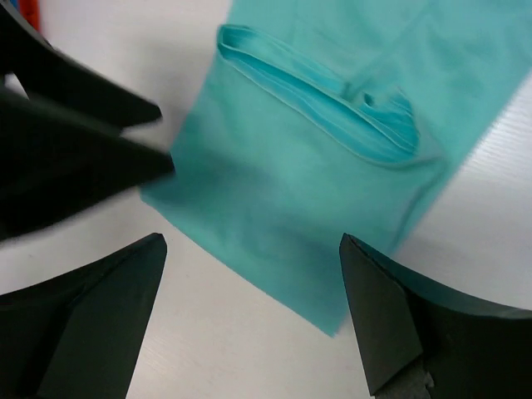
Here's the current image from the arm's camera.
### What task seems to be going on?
The gripper seems to be handling or folding a piece of clothing.

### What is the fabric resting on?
The fabric is lying on a pale, whitish surface.

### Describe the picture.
A teal garment, which looks like a T-shirt, lies on a pale surface, with dark gripper parts in the foreground at the left and bottom.

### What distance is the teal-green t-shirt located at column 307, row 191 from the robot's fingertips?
137 mm away.

